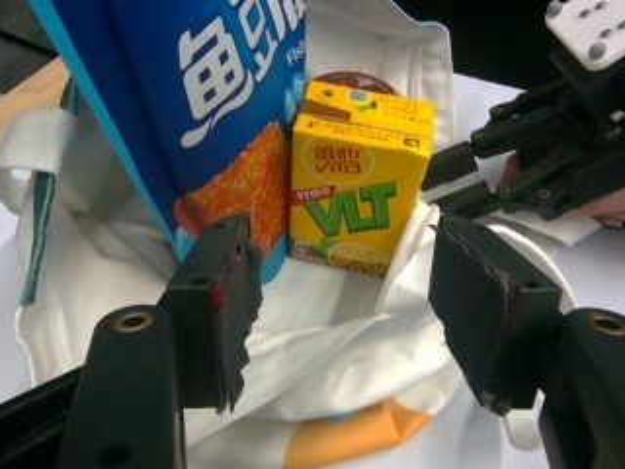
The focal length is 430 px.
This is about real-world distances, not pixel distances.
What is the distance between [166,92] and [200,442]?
15.2cm

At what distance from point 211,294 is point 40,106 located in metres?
0.409

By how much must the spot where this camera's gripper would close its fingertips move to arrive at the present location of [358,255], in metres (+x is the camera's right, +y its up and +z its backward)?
(0.019, -0.010, -0.139)

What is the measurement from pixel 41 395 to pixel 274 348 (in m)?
0.107

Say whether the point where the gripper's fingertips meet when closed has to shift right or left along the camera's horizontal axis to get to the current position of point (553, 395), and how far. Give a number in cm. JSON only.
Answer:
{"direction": "right", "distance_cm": 3.4}

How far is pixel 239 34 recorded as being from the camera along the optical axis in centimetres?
16.0

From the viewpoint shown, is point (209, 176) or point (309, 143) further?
point (309, 143)

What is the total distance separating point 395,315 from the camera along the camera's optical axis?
0.520ft

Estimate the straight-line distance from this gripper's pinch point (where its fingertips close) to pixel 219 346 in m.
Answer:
0.046

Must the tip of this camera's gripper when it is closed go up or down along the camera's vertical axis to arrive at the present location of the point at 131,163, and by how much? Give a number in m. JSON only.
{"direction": "up", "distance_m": 0.025}

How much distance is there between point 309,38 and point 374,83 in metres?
0.066

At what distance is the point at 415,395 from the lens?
22.0 cm

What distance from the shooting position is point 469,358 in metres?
0.088

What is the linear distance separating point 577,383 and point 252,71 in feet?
0.503

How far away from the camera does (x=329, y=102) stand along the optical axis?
0.665 feet

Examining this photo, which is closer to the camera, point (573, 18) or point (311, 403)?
point (311, 403)

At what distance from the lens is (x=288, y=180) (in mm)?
229

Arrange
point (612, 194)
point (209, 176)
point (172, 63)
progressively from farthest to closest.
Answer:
point (612, 194), point (209, 176), point (172, 63)

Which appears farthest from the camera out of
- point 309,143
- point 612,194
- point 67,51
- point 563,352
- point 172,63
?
point 612,194

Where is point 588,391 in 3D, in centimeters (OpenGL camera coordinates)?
(4.0, -2.3, -6.2)

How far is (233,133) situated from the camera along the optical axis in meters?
0.170

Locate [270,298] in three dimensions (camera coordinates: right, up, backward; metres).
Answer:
(-0.026, -0.039, -0.258)

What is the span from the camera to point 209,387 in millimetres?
79

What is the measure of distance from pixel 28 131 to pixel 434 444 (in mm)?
227

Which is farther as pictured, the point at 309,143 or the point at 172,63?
the point at 309,143

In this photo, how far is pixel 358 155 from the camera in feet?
0.636

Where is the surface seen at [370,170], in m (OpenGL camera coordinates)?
(0.027, 0.030, -0.201)
